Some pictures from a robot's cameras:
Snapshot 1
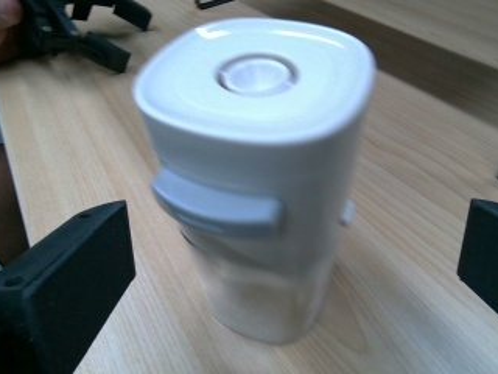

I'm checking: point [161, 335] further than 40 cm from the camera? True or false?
False.

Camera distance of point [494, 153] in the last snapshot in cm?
It's about 23.8 cm away.

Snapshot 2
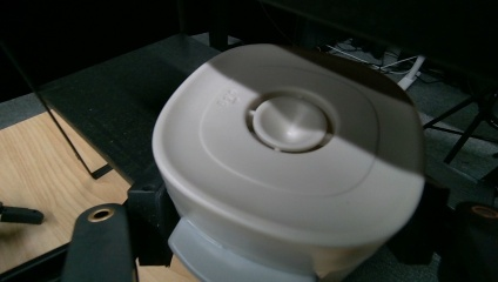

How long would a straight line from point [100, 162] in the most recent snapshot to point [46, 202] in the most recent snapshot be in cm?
Approximately 8.7 cm.

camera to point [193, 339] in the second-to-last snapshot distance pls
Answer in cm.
Estimated at 16.2 cm.

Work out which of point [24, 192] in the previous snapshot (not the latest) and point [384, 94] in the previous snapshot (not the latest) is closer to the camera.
Pretty sure it's point [24, 192] in the previous snapshot (not the latest).

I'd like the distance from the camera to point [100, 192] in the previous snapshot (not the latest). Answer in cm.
Roughly 22.9 cm.

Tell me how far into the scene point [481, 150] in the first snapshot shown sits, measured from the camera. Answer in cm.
Around 24.0 cm.

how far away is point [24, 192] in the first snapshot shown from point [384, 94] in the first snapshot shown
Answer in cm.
Looks like 29.2 cm.

